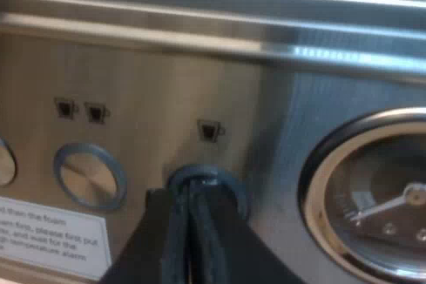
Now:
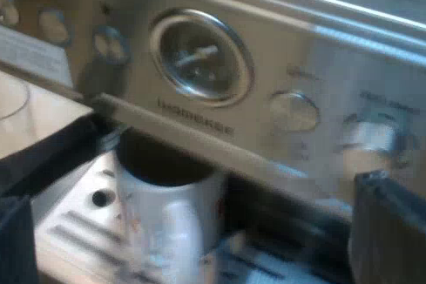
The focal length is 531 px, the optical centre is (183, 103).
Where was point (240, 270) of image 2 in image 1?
out of view
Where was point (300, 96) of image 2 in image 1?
out of view
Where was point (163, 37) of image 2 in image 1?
[332, 172]
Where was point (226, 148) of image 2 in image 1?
out of view
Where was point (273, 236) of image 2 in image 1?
out of view
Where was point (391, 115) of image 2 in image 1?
out of view
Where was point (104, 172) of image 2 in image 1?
out of view
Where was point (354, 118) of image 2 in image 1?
out of view
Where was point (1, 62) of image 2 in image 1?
out of view
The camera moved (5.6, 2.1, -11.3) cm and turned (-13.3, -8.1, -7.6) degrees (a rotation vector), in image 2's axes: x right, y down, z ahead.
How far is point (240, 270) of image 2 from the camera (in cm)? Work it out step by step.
Match in image 1: out of view, so can't triangulate
Depth: about 39.8 cm
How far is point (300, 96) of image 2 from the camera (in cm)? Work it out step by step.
Match in image 1: out of view, so can't triangulate
Depth: about 20.6 cm
